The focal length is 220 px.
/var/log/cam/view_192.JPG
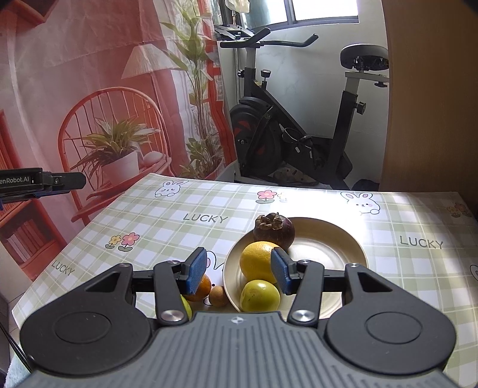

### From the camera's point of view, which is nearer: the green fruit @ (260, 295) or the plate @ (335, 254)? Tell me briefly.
Looks like the green fruit.

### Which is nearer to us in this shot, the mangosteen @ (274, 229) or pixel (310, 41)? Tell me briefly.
The mangosteen @ (274, 229), I think.

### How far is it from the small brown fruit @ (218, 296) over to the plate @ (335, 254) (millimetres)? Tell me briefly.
Somewhere around 170 millimetres.

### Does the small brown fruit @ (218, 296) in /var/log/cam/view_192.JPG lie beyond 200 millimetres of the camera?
Yes.

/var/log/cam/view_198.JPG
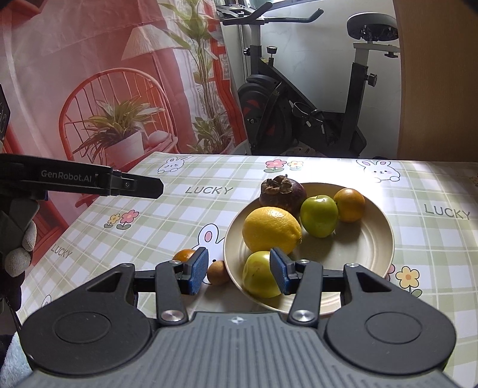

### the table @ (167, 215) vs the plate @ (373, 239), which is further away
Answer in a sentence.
That's the table.

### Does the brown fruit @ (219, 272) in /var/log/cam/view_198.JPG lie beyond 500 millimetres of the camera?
No.

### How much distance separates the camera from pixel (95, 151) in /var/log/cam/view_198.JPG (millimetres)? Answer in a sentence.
Pixel (95, 151) in /var/log/cam/view_198.JPG sits about 582 millimetres away.

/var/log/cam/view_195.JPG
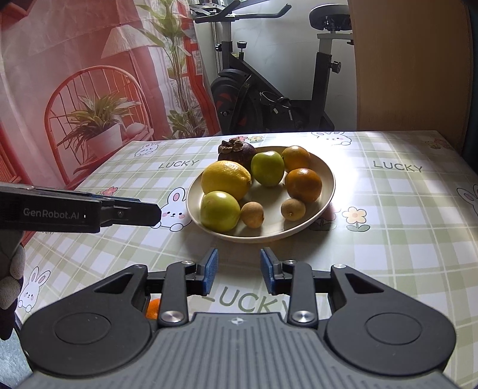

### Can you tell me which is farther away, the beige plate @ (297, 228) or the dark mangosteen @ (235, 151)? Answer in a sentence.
That's the dark mangosteen.

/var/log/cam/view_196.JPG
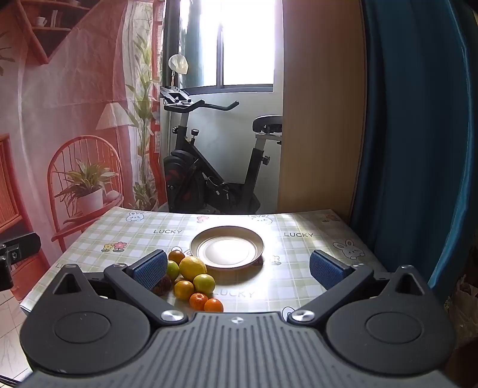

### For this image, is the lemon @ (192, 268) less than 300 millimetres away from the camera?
No.

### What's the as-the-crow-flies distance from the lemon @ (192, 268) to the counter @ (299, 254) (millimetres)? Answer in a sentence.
It comes to 273 millimetres.

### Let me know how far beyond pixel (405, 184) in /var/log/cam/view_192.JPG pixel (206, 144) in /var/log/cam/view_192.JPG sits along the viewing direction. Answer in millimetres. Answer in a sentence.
I'd say 601 millimetres.

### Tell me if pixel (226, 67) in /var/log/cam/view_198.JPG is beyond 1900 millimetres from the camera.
No.

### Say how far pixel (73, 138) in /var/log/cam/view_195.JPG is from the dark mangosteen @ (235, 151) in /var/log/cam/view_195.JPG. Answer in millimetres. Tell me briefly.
~613 millimetres

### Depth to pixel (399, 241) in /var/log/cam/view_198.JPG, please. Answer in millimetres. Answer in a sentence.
I'd estimate 208 millimetres.

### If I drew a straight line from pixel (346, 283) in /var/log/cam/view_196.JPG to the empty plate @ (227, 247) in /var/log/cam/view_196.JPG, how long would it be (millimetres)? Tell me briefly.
Around 525 millimetres.

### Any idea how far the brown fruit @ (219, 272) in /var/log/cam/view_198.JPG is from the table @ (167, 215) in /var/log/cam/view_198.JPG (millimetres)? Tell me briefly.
Close to 172 millimetres.

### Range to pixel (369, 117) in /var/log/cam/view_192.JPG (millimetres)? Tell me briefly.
Around 972 millimetres.

